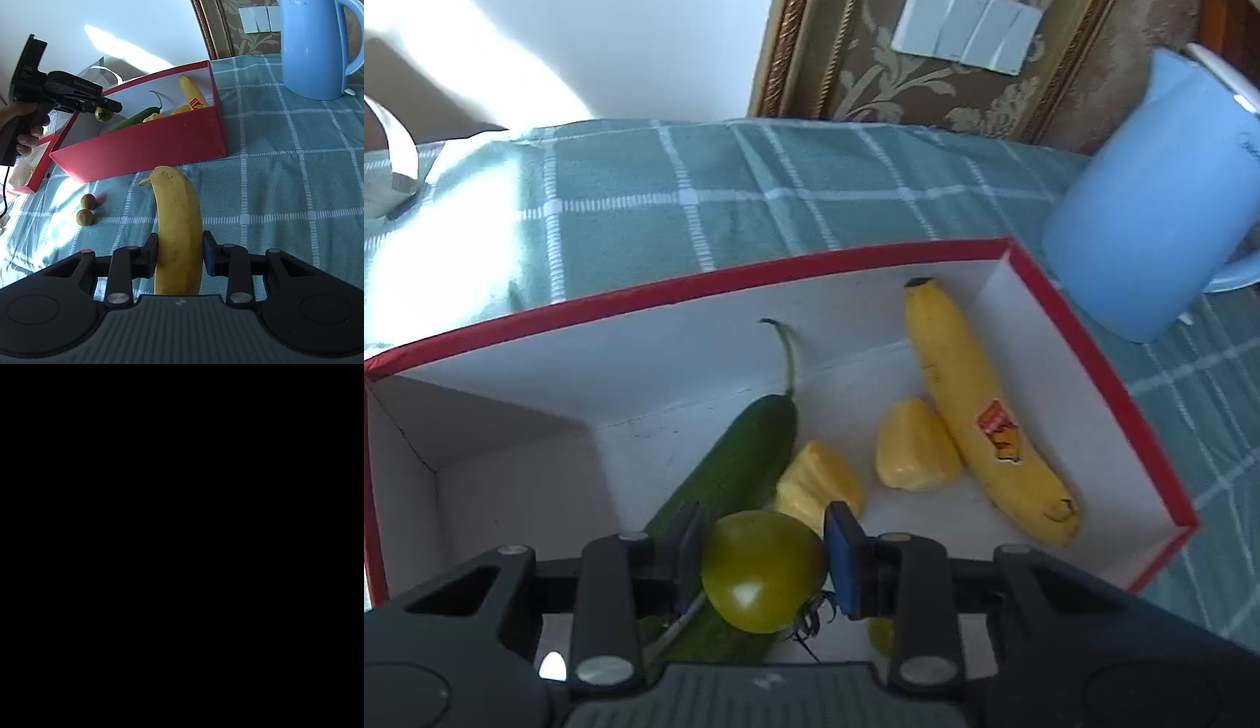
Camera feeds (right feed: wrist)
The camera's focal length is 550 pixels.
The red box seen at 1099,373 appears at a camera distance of 24.5 centimeters.
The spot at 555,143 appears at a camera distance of 35.5 centimeters.
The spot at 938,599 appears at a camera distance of 7.9 centimeters.
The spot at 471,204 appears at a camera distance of 30.2 centimeters.
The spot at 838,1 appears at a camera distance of 41.7 centimeters.
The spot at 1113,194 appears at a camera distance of 36.7 centimeters.
